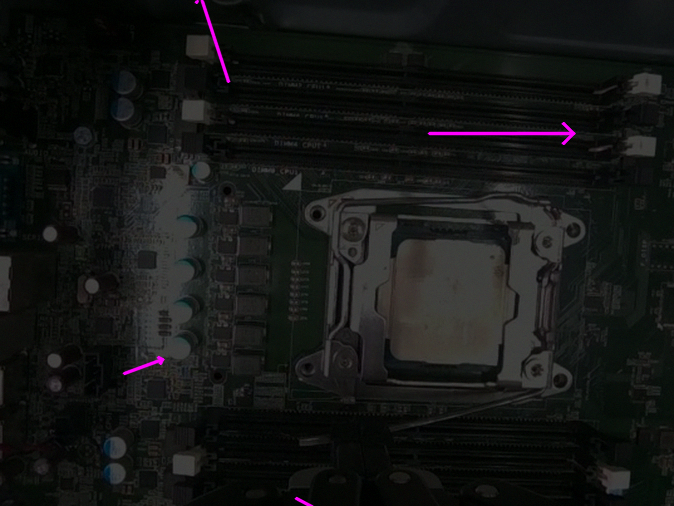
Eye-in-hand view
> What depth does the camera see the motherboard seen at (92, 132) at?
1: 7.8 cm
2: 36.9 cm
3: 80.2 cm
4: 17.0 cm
4: 17.0 cm
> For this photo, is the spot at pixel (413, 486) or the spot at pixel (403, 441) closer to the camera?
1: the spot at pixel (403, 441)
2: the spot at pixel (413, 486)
2: the spot at pixel (413, 486)
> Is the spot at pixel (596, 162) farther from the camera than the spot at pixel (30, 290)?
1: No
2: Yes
2: Yes
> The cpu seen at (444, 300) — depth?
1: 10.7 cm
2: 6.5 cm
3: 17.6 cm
3: 17.6 cm
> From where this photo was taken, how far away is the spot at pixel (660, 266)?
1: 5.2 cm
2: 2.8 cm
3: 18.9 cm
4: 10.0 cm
3: 18.9 cm
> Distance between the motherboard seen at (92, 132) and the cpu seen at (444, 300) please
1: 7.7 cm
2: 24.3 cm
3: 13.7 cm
3: 13.7 cm
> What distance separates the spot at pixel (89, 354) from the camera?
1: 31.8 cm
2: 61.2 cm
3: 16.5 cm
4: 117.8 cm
3: 16.5 cm
